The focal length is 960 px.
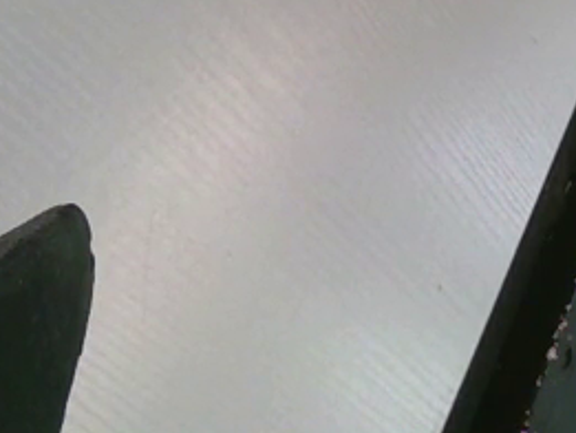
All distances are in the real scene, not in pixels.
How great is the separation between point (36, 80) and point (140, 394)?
8.9cm

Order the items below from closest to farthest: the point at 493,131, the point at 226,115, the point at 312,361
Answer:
1. the point at 226,115
2. the point at 312,361
3. the point at 493,131

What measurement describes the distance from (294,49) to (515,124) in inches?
4.75

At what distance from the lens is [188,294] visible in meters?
0.280

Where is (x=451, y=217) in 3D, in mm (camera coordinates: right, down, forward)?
(62, 0, 356)

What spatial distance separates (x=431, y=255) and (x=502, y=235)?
1.68 inches

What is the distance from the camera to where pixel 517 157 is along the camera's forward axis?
0.384 m

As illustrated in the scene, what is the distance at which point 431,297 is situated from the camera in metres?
0.349

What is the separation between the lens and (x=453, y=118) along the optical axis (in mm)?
358

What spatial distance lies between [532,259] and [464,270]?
0.049m

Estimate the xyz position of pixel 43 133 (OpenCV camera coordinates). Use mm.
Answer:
(-62, -22, 251)

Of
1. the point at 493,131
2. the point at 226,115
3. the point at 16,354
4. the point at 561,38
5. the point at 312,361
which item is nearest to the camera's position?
the point at 16,354

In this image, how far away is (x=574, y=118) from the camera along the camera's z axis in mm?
418

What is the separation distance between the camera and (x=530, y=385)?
0.385 metres

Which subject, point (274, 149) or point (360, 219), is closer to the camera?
point (274, 149)

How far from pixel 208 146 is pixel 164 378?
6.7 centimetres

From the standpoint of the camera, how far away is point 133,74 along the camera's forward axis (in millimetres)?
268

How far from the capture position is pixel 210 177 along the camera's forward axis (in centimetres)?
28.5

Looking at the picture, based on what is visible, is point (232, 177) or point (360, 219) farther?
point (360, 219)

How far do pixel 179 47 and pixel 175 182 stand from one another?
1.54 inches

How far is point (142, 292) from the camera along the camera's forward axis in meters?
0.270

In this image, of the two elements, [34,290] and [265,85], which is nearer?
[34,290]

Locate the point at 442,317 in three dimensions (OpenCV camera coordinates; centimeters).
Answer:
(5.8, 3.6, 35.2)
